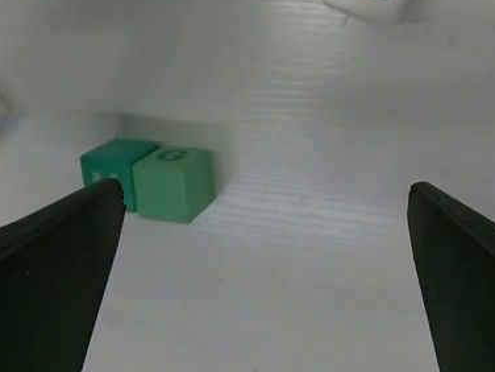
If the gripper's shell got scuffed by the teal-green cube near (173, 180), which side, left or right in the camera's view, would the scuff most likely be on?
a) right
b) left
b

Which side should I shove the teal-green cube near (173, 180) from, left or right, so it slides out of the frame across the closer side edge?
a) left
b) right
b

